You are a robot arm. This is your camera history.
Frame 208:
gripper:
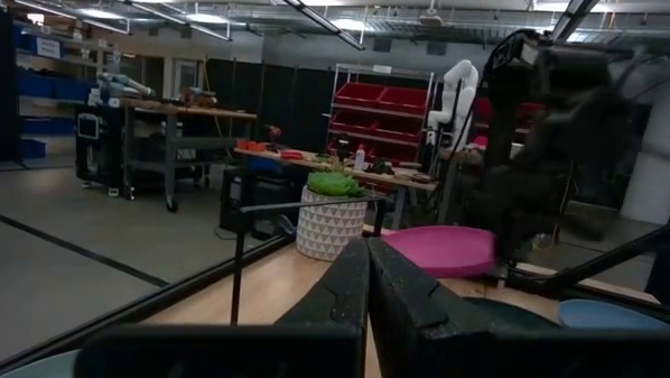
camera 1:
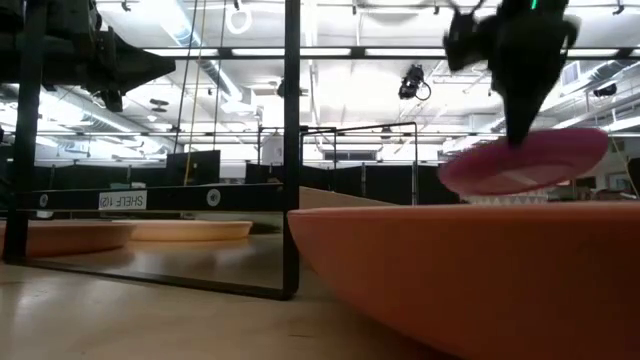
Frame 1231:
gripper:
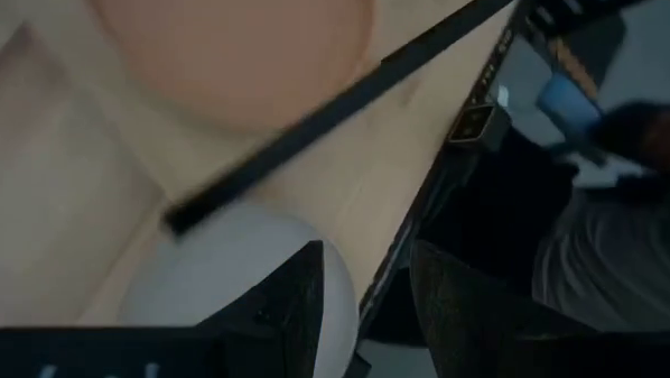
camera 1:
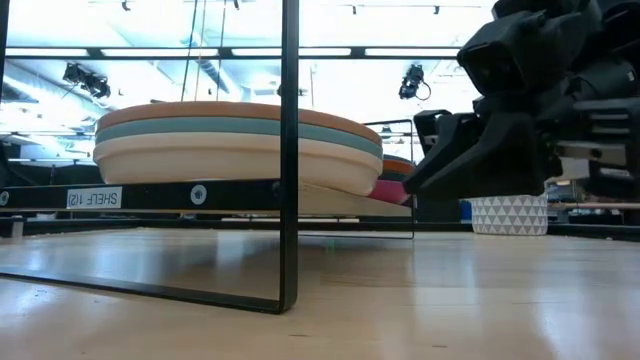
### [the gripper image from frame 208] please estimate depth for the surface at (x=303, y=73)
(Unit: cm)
409 cm.

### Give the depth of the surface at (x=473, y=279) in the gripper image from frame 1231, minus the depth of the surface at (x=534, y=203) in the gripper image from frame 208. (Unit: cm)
-35 cm.

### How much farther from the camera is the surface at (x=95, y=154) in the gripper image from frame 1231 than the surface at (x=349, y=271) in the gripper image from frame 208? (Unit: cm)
19 cm.

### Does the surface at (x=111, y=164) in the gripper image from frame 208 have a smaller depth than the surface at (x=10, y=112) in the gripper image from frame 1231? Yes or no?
No.

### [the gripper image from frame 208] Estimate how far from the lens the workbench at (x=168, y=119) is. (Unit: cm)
321 cm.

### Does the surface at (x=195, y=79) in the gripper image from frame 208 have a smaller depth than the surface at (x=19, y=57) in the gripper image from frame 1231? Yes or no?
No.

